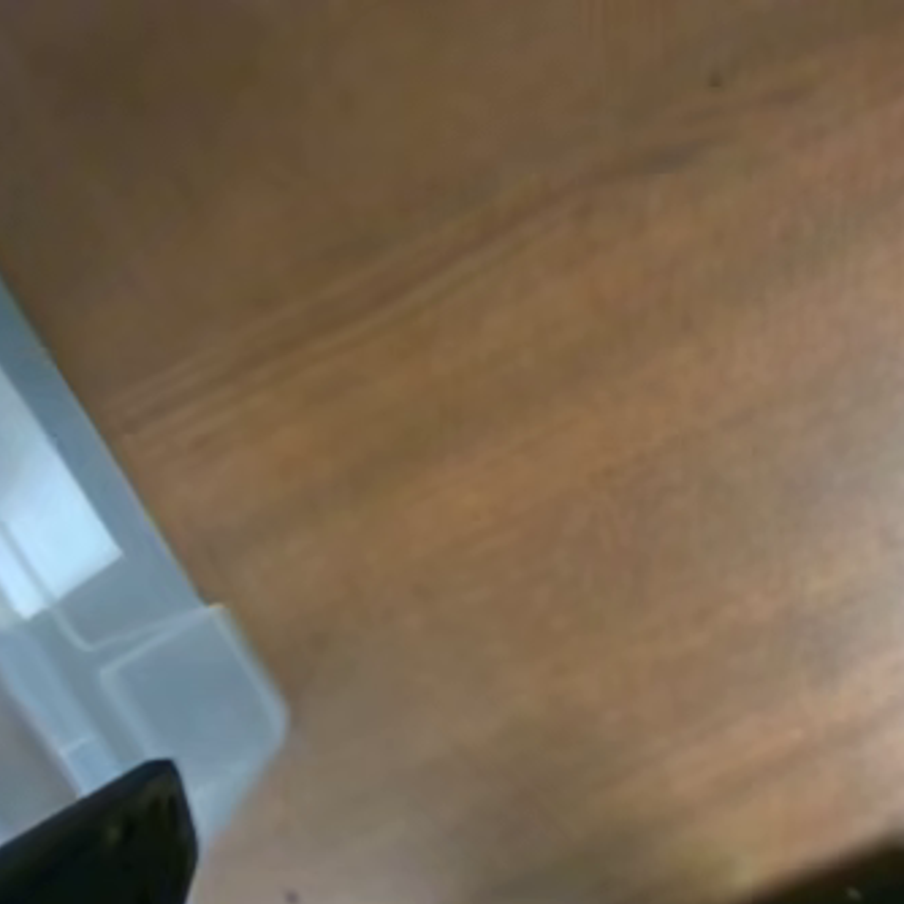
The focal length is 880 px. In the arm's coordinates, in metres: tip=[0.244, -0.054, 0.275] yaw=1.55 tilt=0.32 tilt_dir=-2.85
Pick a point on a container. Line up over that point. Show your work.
Container: at (25, 663)
Going straight down, the gripper lands at: (641, 483)
Offset right in the picture ≈ -0.288 m
Offset up in the picture ≈ -0.090 m
Picture right, in the arm's axes = (cos(yaw), sin(yaw)) = (cos(1.55), sin(1.55)) = (0.021, 1.000)
Picture up, in the arm's axes = (-sin(yaw), cos(yaw)) = (-1.000, 0.021)
Move = offset right × picture right + offset up × picture up = -0.288 × (0.021, 1.000) + (-0.090) × (-1.000, 0.021) = (0.084, -0.290) m
Goal = tip + move = (0.244, -0.054) + (0.084, -0.290) = (0.328, -0.344) m
Distance to move = √(0.084² + (-0.290)²) = 0.302 m
Already lined up (within 0.02 m)? 0.302 ≥ 0.02, so no
